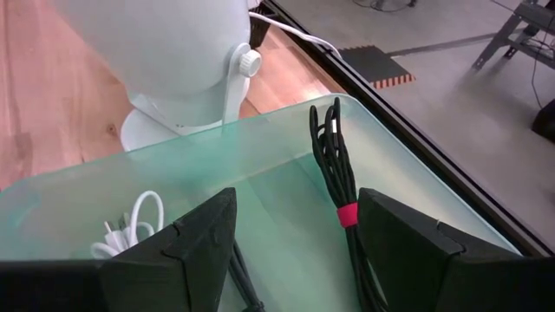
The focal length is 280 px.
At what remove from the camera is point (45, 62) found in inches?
12.16

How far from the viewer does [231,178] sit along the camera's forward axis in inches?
9.87

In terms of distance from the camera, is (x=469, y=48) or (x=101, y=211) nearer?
(x=101, y=211)

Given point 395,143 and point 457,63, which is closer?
point 395,143

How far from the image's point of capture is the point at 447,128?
174.1 cm

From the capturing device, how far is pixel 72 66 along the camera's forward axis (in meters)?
0.314

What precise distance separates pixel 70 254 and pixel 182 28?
16.6cm

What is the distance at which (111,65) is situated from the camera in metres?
0.169

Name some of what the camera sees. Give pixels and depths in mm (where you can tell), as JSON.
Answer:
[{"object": "white cable", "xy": [130, 230]}, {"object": "black cable", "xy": [334, 148]}, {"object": "teal bin", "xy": [259, 148], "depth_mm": 248}]

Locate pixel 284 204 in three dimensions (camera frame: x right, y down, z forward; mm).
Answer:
(7, 44, 246)

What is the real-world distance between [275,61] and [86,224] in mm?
300

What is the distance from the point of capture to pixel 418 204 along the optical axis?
0.890 ft

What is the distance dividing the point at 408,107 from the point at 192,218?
196.7cm

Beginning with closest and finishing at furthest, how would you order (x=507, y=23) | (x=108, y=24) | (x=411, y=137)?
(x=108, y=24) < (x=411, y=137) < (x=507, y=23)

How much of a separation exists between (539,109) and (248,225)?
2710 millimetres

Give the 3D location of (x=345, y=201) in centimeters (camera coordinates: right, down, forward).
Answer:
(5.6, 3.8, 22.8)

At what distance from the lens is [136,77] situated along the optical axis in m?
0.173

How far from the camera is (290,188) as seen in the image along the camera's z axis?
10.17 inches
